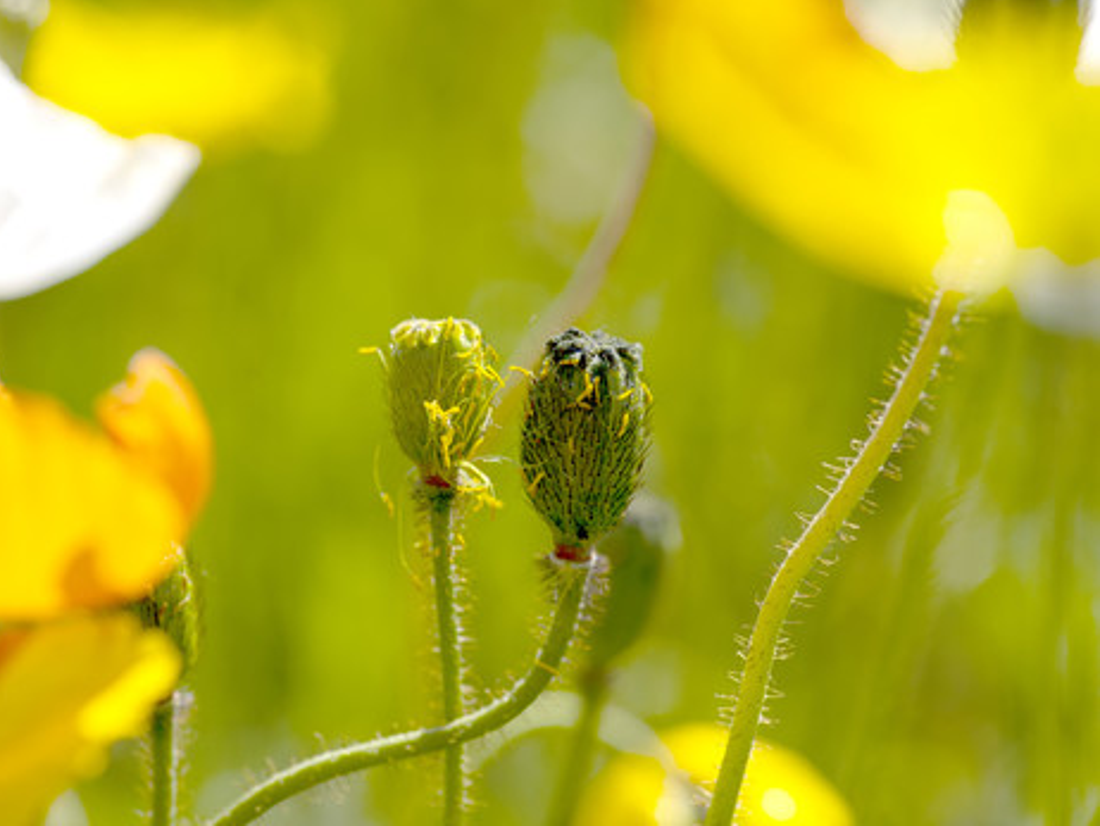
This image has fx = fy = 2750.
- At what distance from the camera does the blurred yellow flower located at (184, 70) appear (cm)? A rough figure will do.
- About 46 cm
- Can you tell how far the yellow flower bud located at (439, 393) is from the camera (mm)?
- About 189 mm
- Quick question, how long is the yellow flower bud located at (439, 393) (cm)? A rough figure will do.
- About 1 cm
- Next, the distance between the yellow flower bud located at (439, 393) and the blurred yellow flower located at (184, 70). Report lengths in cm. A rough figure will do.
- About 28 cm
